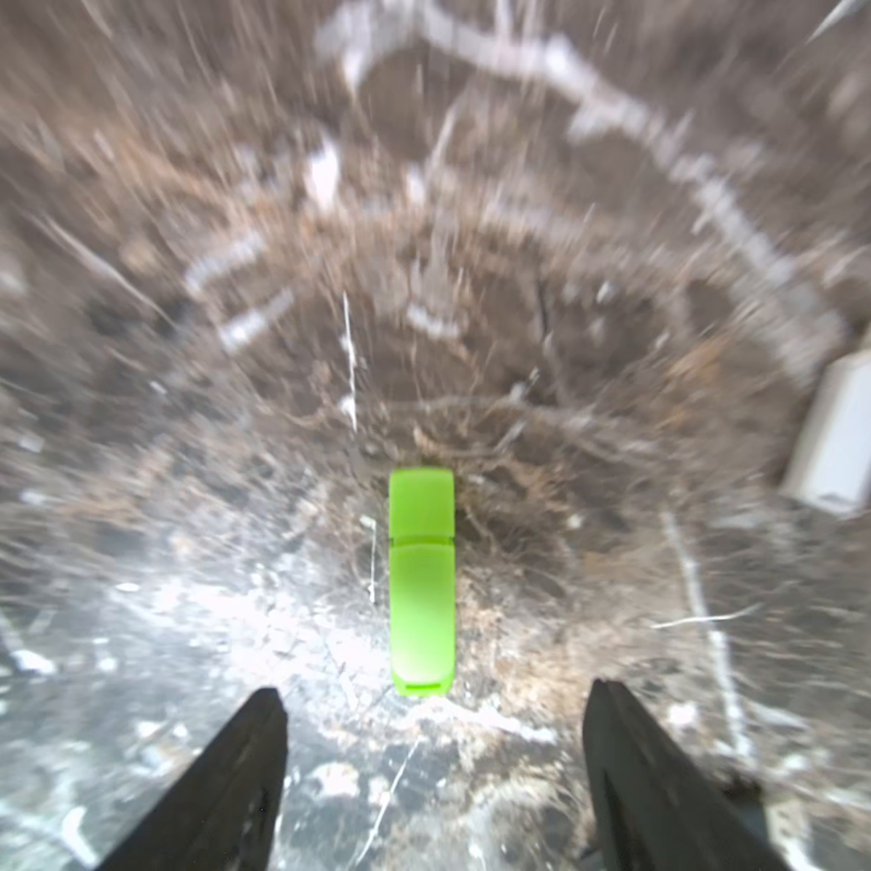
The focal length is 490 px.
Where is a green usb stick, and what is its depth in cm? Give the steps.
Pixel: (419, 488)
Edge pixels: (421, 467), (423, 695)
Size in the image = sqrt((423 - 421)^2 + (695 - 467)^2) = 228 px
True size ≈ 6.1 cm
Depth = focal length * true size / size in the image = 490 * 6.1 / 228 = 13.1 cm
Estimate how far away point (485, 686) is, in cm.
14.8
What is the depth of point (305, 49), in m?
0.130
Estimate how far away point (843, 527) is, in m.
0.151
